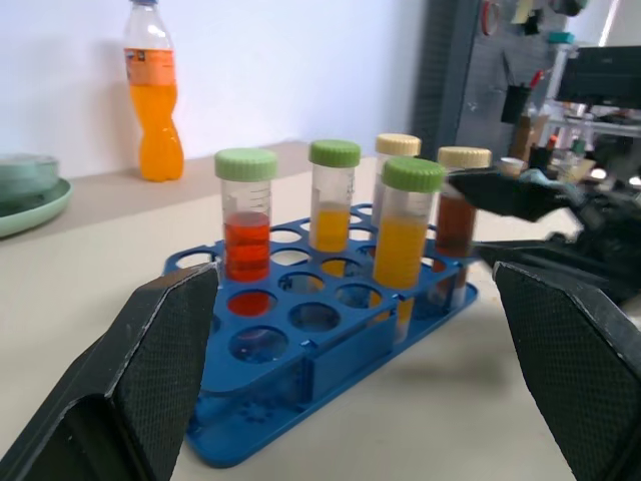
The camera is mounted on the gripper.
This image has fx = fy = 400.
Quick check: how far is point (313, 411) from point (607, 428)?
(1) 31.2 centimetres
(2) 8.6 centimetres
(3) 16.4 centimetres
3

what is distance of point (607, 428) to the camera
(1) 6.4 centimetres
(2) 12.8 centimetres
1

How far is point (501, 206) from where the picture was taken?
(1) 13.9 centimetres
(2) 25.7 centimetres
2

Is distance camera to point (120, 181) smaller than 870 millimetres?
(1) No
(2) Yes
2

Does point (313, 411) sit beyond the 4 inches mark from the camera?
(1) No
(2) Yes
2

